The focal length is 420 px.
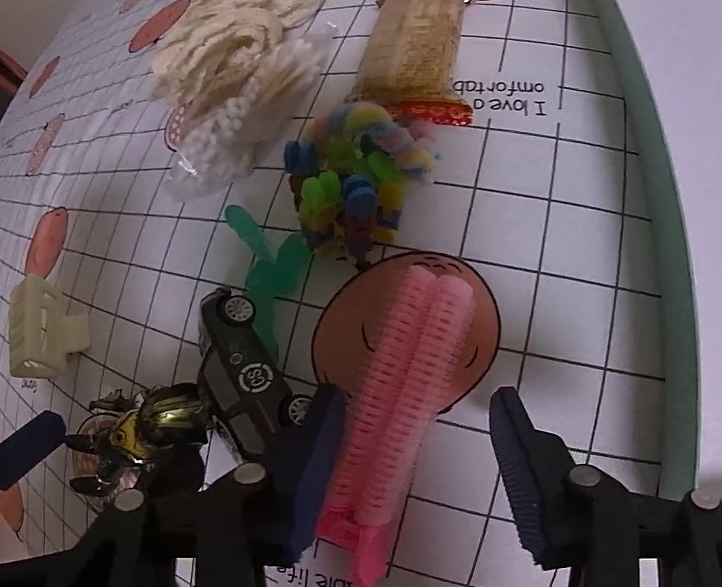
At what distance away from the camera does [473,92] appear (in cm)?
16.7

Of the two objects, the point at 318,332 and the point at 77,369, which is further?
the point at 77,369

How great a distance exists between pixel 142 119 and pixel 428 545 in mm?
302

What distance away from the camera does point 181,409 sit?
0.476 feet

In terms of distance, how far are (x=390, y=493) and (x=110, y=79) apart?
1.288 feet

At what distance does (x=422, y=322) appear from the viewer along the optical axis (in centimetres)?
12.7

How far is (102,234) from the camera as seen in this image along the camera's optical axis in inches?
9.10

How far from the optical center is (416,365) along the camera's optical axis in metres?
0.12

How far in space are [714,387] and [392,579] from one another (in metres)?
0.14

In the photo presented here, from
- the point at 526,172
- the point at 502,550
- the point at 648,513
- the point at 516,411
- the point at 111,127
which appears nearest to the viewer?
the point at 648,513

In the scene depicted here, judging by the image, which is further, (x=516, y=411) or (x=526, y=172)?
(x=526, y=172)

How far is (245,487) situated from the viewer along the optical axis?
0.251 ft

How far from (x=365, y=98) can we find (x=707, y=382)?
166 millimetres

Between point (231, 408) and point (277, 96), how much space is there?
13.7cm

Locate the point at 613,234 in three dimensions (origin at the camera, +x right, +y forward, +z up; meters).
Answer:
(0.093, 0.133, 0.022)

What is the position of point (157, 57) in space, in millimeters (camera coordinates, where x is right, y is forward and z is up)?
(-128, 202, 139)

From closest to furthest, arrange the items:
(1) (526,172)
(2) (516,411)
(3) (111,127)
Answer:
(2) (516,411) < (1) (526,172) < (3) (111,127)

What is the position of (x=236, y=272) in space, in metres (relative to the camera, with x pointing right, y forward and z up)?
(-0.056, 0.183, 0.009)

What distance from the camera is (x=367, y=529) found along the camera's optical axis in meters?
0.12

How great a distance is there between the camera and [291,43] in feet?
0.59

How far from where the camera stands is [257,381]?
5.13 inches

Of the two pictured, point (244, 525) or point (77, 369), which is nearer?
point (244, 525)

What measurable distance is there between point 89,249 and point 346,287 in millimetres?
190
